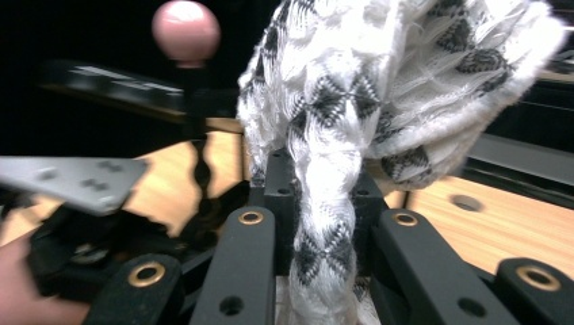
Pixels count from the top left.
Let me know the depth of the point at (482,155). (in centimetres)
155.9 centimetres
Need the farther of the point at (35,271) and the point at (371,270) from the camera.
the point at (35,271)
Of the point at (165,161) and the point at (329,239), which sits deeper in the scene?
the point at (165,161)
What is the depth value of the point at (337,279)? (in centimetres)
7.2 centimetres
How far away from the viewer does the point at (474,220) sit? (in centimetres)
43.1 centimetres
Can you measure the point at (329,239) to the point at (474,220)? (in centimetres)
45.1 centimetres
